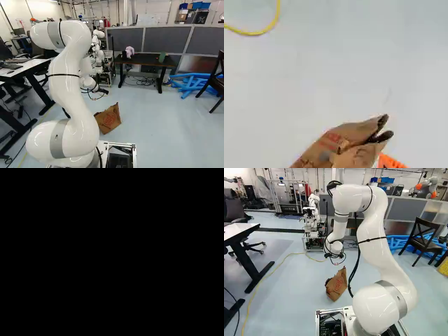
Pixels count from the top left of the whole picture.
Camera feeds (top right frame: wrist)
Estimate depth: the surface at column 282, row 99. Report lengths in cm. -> Roughly 75.0cm from the viewpoint.
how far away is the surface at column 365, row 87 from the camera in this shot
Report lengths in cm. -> The camera is 81.1cm from the surface at column 365, row 87.
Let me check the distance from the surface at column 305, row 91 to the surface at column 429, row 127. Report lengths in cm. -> Straight line: 46.7cm.
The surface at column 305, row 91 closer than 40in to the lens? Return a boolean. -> True
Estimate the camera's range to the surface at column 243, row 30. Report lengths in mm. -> 827mm.
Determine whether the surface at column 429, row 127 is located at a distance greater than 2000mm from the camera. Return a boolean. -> False
